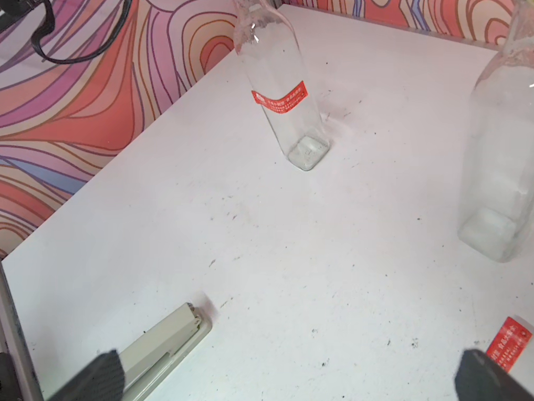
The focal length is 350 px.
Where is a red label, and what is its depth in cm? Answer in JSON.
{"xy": [283, 105], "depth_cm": 41.0}
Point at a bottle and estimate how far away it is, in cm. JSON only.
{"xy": [524, 96], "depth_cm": 21.8}
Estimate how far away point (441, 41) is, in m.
0.566
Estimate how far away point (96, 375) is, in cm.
8.5
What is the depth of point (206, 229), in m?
0.491
